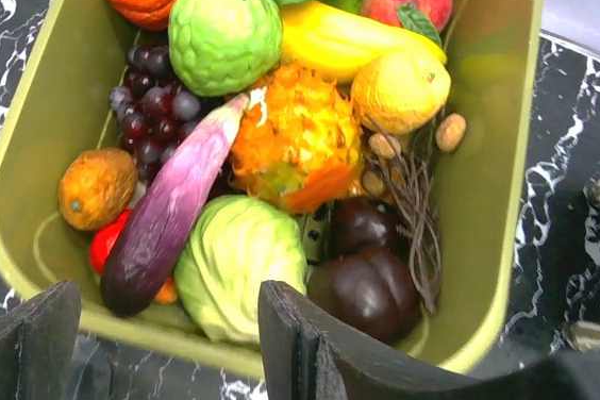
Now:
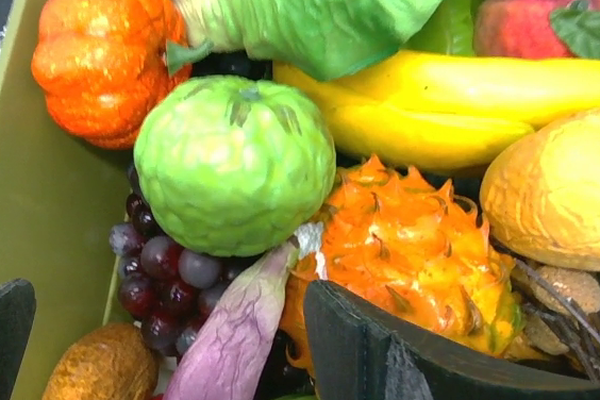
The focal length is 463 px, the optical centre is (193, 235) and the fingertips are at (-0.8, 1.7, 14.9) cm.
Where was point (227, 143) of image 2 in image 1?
[237, 7]
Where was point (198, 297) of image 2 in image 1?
[179, 128]
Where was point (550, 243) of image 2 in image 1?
[381, 109]
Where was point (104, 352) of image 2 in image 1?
[111, 155]
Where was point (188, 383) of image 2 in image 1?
[178, 164]
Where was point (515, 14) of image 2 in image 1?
[380, 2]
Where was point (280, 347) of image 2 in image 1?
[229, 161]
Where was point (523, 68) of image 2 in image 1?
[379, 26]
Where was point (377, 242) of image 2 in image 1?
[297, 94]
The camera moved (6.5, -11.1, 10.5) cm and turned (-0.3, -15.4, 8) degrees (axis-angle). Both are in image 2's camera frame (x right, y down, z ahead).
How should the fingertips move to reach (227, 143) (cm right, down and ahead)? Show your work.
Match in image 1: (237, 7)
Lens distortion: small
Without the rotation = (237, 7) rotated by (0.3, 15.4, -8) degrees = (334, -22)
Shift in y = -22 - 143 = -165 px
Pixels from centre = -22 - 235 = -257 px
Depth = (focal length * move down - pixels from centre * move ahead) / shift = (463 * (-11.1) - (-257) * 10.5) / (-165) = (-5139.3 - (-2698.5)) / (-165) = -2440.8 / (-165) = 14.8 cm
Right of the camera = (x - centre x) * depth / focal length = (227 - 193) * 14.8 / 463 = 1.1 cm
Down from the camera = (y - centre y) * depth / focal length = (143 - 235) * 14.8 / 463 = -2.9 cm
Offset = (right, down, depth) - fingertips = (1.1, -2.9, 14.8) - (-0.8, 1.7, 14.9) = (1.9, -4.6, -0.1) cm
Would closing now pinch that exact spot? no
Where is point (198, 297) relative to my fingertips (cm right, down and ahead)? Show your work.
Match in image 1: (179, 128)
Lens distortion: small
Without the rotation = (179, 128) rotated by (0.3, 15.4, -8) degrees = (290, 117)
Shift in y = 117 - 297 = -180 px
Pixels from centre = 117 - 235 = -118 px
Depth = (focal length * move down - pixels from centre * move ahead) / shift = (463 * (-11.1) - (-118) * 10.5) / (-180) = (-5139.3 - (-1239)) / (-180) = -3900.3 / (-180) = 21.7 cm
Right of the camera = (x - centre x) * depth / focal length = (198 - 193) * 21.7 / 463 = 0.2 cm
Down from the camera = (y - centre y) * depth / focal length = (297 - 235) * 21.7 / 463 = 2.9 cm
Offset = (right, down, depth) - fingertips = (0.2, 2.9, 21.7) - (-0.8, 1.7, 14.9) = (1.0, 1.2, 6.8) cm
Would closing now pinch that exact spot? no
